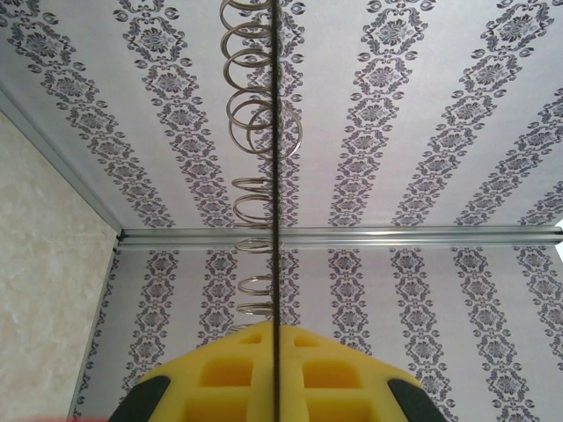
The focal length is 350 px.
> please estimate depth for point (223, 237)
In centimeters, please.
Its depth is about 77.4 cm.
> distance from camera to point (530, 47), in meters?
It's about 0.400 m away.
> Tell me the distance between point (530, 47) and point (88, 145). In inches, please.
I'd say 24.4 in.
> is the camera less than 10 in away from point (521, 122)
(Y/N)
N.
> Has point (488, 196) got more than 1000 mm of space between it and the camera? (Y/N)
N.
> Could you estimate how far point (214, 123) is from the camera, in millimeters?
The depth is 506 mm.
